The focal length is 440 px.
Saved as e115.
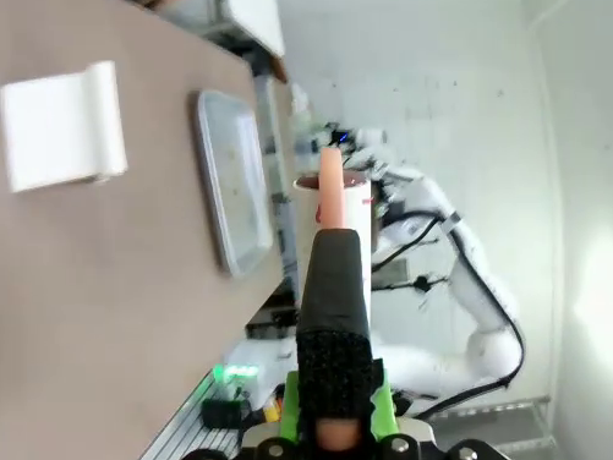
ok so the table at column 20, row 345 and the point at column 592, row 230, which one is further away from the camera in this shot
the point at column 592, row 230
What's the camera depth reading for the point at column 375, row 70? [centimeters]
about 366.3 centimetres
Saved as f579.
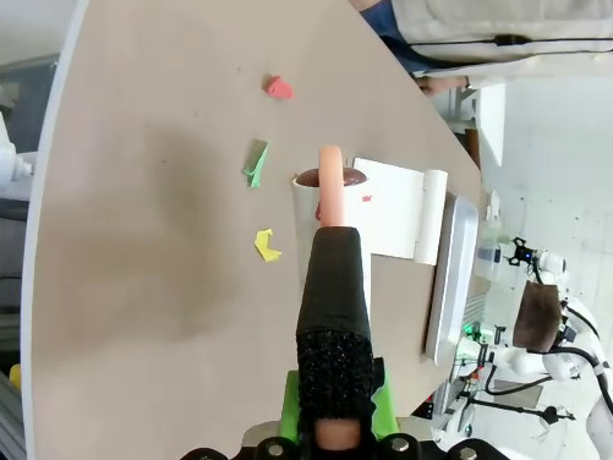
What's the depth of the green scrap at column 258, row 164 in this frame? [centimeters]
about 33.6 centimetres
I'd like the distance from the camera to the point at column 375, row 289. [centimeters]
about 58.3 centimetres
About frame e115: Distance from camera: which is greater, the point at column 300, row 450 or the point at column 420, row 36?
the point at column 420, row 36
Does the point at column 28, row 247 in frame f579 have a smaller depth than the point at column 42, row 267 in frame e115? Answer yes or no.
yes
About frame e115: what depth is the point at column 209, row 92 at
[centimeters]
about 78.2 centimetres
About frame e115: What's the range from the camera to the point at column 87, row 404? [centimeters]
about 40.2 centimetres
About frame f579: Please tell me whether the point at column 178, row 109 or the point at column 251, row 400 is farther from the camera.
the point at column 251, row 400
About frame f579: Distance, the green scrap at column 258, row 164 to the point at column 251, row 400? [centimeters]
about 20.0 centimetres
